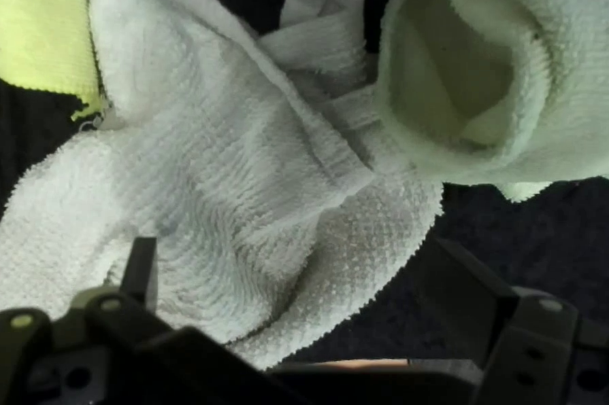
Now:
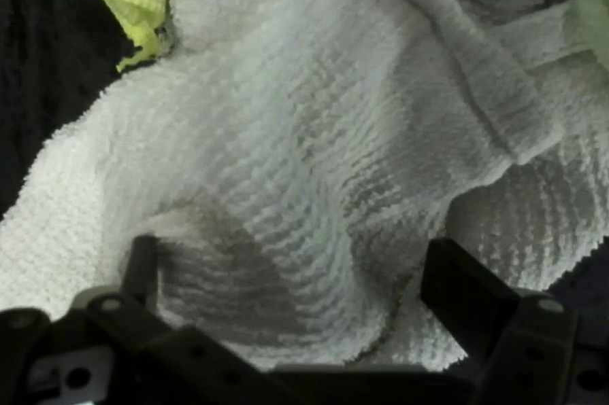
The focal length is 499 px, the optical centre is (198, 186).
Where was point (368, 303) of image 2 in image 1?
[250, 295]
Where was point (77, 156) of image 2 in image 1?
[46, 192]
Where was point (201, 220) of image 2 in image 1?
[124, 242]
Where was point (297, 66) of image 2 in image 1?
[187, 134]
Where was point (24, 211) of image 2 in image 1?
[7, 231]
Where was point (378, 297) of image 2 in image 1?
[262, 290]
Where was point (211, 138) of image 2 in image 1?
[128, 186]
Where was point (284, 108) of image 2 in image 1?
[178, 164]
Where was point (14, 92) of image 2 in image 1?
out of view
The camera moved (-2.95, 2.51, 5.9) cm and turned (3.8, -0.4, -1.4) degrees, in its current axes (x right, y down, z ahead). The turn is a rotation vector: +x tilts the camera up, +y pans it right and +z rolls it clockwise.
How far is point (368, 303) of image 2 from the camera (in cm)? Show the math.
Same point in image 1: (250, 295)
Lens distortion: small
With the camera's turn undone = (250, 295) rotated by (-3.8, 0.4, 1.4) degrees = (251, 332)
Disparity in x = 251 - 368 = -117 px
Pixels from centre = 251 - 198 = 53 px
Depth = (focal length × move right - pixels from centre × move ahead) / disparity = (499 × (-2.95) - 53 × 5.9) / (-117) = (-1472.05 - 312.7) / (-117) = -1784.75 / (-117) = 15.3 cm
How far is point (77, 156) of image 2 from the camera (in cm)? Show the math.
Same point in image 1: (46, 192)
Lens distortion: small
With the camera's turn undone = (46, 192) rotated by (-3.8, 0.4, 1.4) degrees = (49, 221)
Disparity in y = 221 - 156 = 65 px
Pixels from centre = 221 - 186 = 35 px
Depth = (focal length × move down - pixels from centre × move ahead) / disparity = (499 × 2.51 - 35 × 5.9) / 65 = (1252.49 - 206.5) / 65 = 1045.99 / 65 = 16.1 cm
